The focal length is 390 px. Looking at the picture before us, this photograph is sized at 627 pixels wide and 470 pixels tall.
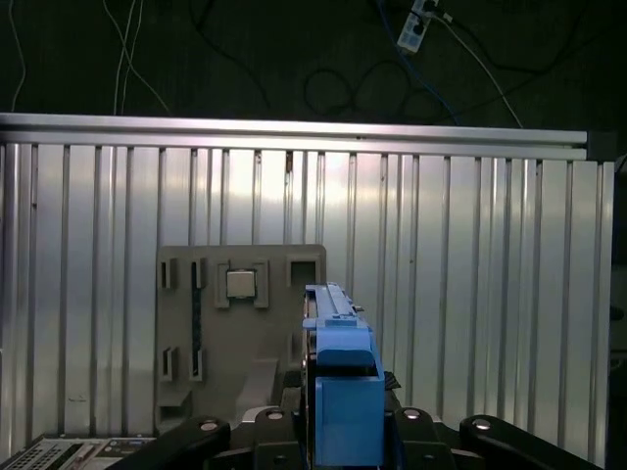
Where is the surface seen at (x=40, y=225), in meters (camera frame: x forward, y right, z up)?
(0.484, -0.340, 0.017)

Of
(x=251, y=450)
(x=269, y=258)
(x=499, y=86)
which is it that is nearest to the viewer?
(x=251, y=450)

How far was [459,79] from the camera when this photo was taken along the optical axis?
1.33m

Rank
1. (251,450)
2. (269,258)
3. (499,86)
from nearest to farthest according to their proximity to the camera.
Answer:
(251,450) → (269,258) → (499,86)

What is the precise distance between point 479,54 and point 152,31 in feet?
3.68

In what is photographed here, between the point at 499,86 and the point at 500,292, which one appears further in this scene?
the point at 499,86

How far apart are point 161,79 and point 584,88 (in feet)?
4.80

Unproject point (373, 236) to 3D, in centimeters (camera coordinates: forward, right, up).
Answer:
(49.3, 7.9, 0.4)

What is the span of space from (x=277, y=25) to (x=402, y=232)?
1.11 m

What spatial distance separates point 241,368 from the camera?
0.48 meters

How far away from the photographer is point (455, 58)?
1326 millimetres

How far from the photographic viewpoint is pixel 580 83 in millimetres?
1342

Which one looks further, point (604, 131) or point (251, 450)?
point (604, 131)

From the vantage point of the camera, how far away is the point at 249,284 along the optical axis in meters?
0.47

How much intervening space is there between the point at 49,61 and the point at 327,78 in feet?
3.11

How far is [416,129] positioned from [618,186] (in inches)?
11.09

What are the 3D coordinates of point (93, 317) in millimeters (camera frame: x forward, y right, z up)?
(488, -275, -99)

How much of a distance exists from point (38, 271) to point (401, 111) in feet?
3.82

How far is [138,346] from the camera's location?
487 mm

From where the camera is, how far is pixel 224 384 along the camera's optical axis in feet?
1.58

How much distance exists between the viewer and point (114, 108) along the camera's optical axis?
130.9 centimetres

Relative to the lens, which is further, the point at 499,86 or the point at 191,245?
the point at 499,86

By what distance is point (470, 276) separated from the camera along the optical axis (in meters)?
0.49
